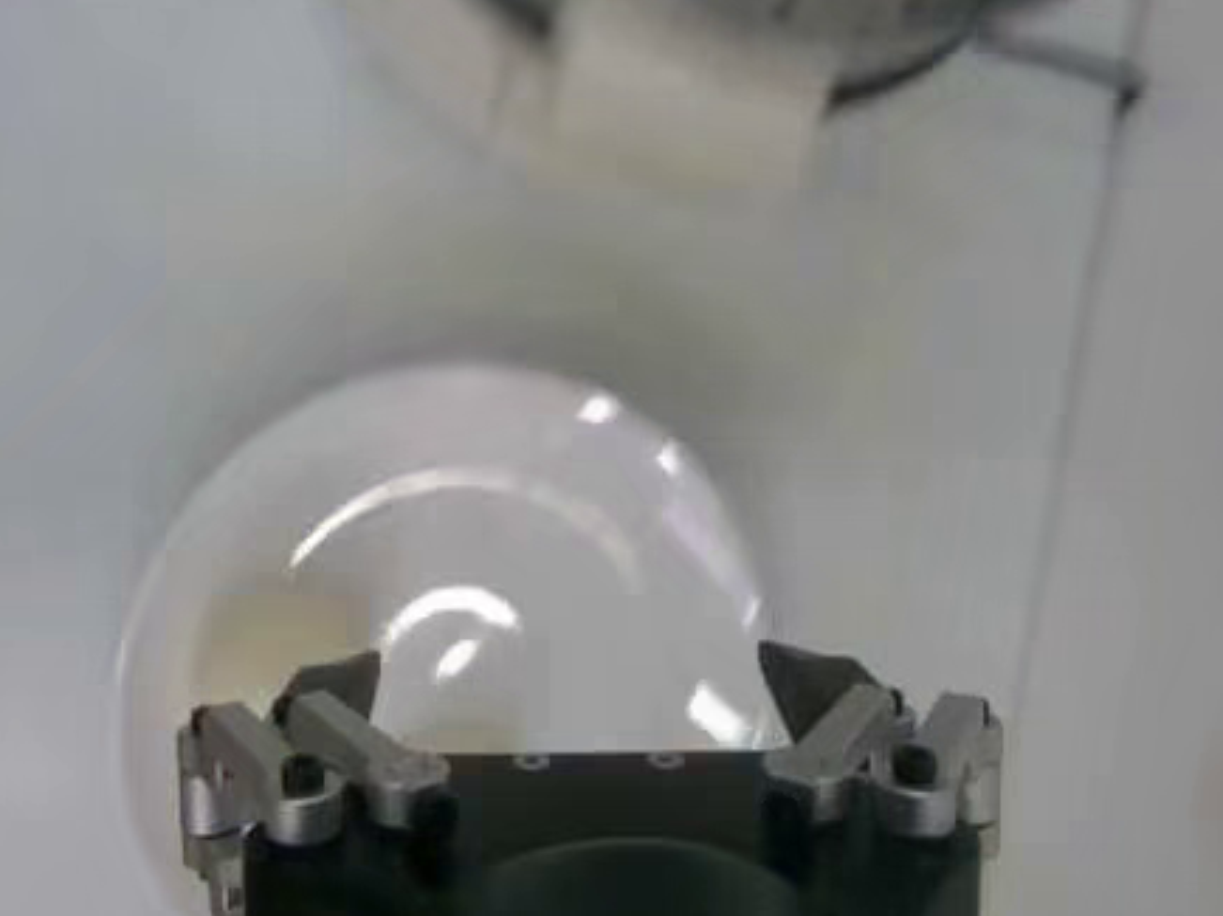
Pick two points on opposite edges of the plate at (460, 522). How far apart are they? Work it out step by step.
True size ≈ 29.3 cm
Opposite edges: (119, 707), (725, 511)
Apparent size = √((725 - 119)² + (707 - 511)²) = 637 px
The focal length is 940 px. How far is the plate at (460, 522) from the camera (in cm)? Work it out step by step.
Depth = focal length · true size / apparent size = 940 · 29.3 / 637 = 43.2 cm
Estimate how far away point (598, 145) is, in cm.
27.0
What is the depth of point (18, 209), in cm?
40.6
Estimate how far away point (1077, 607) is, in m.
0.521
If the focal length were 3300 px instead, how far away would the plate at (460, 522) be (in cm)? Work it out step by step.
Depth = focal length · true size / apparent size = 3300 · 29.3 / 637 = 151.8 cm
